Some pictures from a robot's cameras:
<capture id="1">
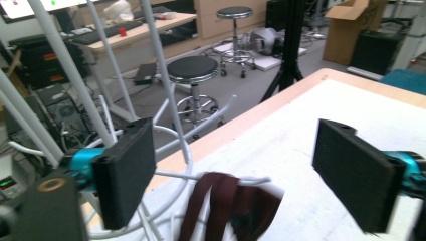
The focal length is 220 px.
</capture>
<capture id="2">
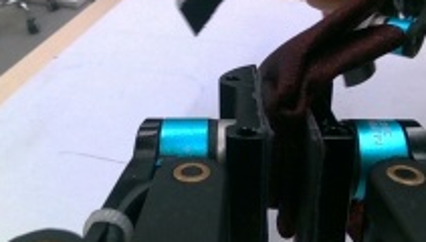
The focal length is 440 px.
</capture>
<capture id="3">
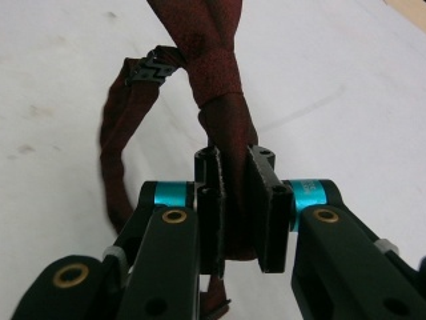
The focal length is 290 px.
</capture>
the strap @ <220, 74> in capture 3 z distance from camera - 0.10m.
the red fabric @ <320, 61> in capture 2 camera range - 0.09m.
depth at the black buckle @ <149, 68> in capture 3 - 0.12m.
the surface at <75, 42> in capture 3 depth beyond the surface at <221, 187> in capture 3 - 0.16m.
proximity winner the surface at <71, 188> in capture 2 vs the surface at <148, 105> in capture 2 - The surface at <71, 188> in capture 2.
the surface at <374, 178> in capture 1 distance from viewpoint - 0.07m.
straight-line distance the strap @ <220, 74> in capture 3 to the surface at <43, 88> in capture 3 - 0.18m.
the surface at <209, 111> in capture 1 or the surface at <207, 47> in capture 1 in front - The surface at <209, 111> in capture 1.
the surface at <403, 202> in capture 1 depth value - 0.34m.
